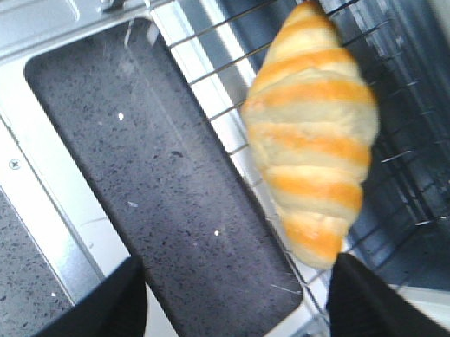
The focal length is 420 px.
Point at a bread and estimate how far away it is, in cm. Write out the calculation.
Position in the image: (309, 119)
Edges: (255, 159), (376, 110)
Apparent size = √((376 - 255)² + (159 - 110)²) = 131 px
True size ≈ 7.2 cm
Distance from the camera = focal length · true size / apparent size = 420 · 7.2 / 131 = 23.1 cm
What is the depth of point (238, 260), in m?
0.317
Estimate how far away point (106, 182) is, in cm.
28.2
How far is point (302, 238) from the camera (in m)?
0.236
